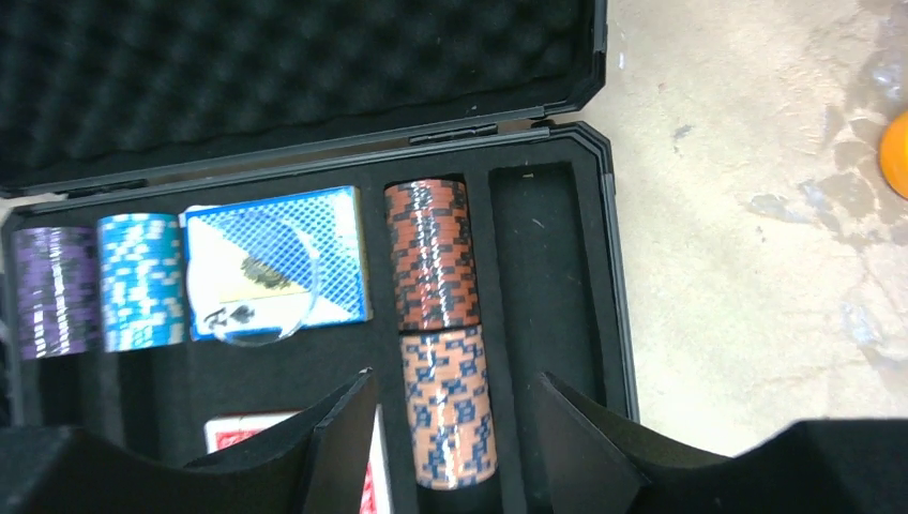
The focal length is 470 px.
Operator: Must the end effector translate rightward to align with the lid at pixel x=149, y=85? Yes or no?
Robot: no
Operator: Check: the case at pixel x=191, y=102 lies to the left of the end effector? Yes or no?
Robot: yes
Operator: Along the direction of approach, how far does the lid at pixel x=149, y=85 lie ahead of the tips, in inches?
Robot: 5.7
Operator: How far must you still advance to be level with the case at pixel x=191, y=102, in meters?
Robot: 0.143
